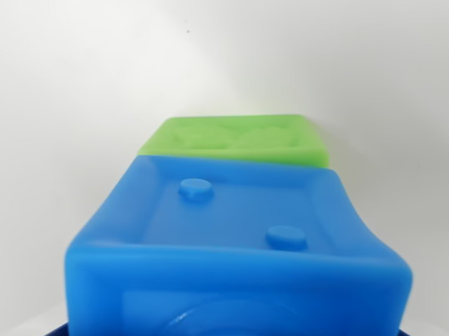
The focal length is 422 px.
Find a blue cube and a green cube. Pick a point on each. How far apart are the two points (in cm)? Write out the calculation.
Blue cube: at (238, 255), depth ≈ 6.9 cm
Green cube: at (238, 140), depth ≈ 13.3 cm
Difference across the image ≈ 2.2 cm
Depth difference = 13.3 - 6.9 = 6.4 cm
Total distance = sqrt(difference across the image^2 + depth difference^2) = sqrt(2.2^2 + 6.4^2) = 6.8 cm
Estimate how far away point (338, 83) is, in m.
0.163
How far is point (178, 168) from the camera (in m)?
0.104
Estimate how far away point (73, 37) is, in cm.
15.8
